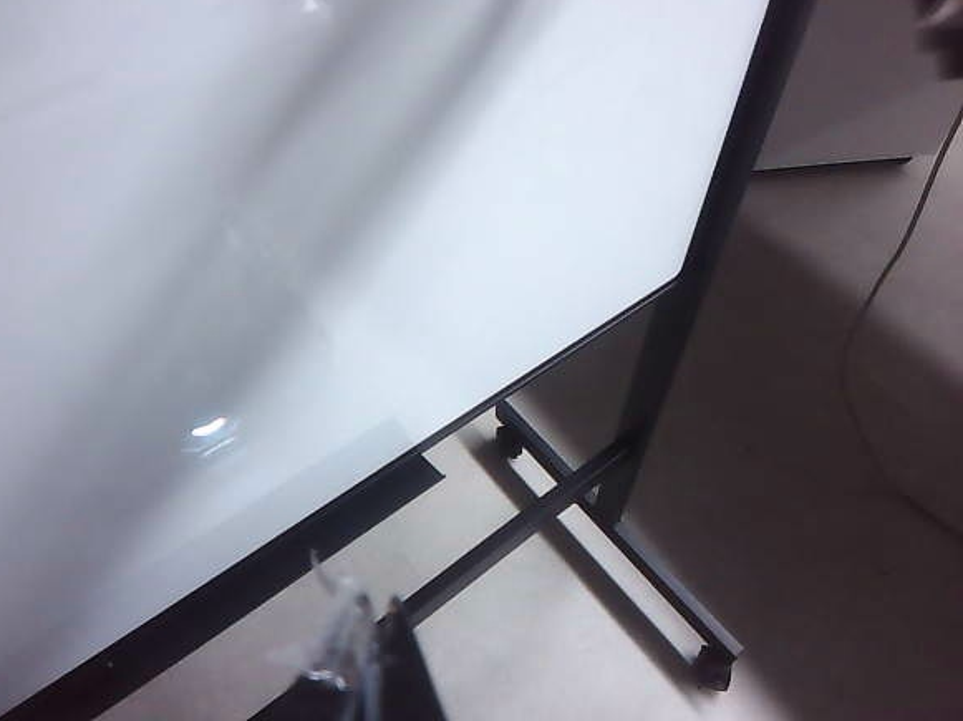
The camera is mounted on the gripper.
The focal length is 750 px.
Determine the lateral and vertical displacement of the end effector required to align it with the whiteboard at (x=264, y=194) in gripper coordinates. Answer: Left: 78mm / down: 37mm
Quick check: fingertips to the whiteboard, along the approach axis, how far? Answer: 270mm
